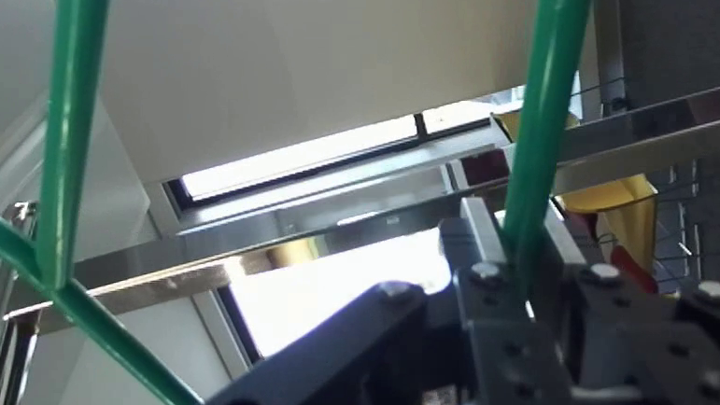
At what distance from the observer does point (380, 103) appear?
3747mm

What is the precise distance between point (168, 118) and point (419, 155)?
1.562 meters

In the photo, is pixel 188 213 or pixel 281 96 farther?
pixel 188 213

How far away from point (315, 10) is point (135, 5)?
3.091 feet

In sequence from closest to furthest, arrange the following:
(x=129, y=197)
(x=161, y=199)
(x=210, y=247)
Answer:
(x=210, y=247) → (x=129, y=197) → (x=161, y=199)

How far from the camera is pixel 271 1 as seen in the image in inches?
133.92

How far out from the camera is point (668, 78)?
3.010 m

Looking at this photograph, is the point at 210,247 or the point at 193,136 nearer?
the point at 210,247

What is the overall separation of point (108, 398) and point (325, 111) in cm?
195.8

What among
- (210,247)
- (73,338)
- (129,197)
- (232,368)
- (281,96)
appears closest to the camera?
(210,247)

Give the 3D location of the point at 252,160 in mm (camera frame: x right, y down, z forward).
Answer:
(-681, -276, 4096)

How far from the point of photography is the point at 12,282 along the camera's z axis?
34.7 centimetres

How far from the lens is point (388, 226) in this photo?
1.084 ft

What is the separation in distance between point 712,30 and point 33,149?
2548mm

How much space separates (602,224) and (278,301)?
247.0 cm

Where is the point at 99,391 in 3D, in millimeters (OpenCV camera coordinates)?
(-921, 667, 2347)

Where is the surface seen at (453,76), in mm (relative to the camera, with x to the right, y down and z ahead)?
(550, -744, 3692)

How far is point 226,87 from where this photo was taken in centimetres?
361.3

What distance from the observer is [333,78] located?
11.938 ft

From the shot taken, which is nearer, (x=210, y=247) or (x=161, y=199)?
(x=210, y=247)

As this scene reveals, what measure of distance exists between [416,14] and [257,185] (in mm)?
1545

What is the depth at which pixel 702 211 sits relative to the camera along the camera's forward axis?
295.0cm

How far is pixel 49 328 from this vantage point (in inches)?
13.72
